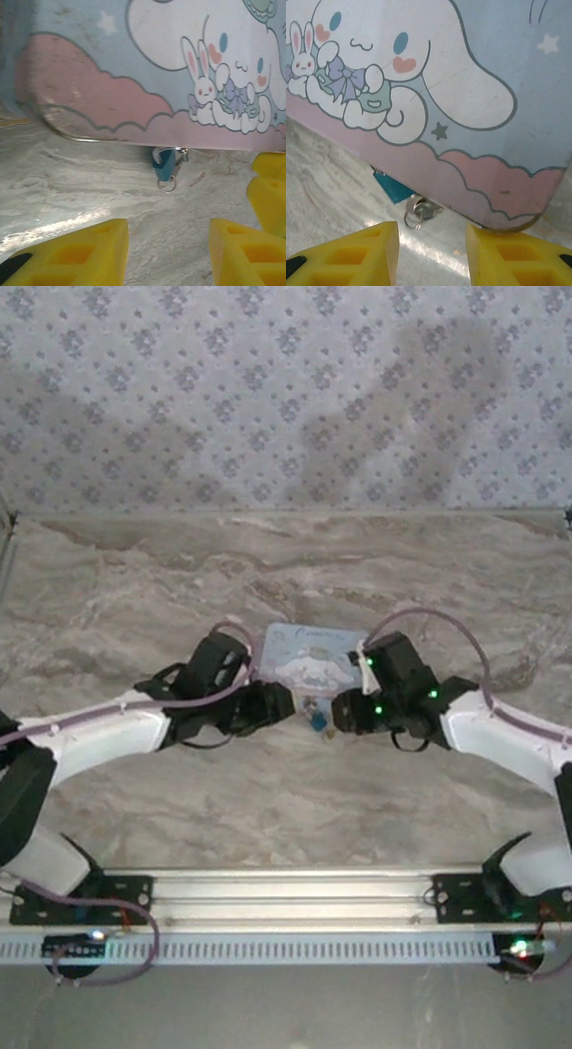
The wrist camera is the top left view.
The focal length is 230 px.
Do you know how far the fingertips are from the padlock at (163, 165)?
Approx. 72 millimeters
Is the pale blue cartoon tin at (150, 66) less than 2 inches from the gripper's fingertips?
No
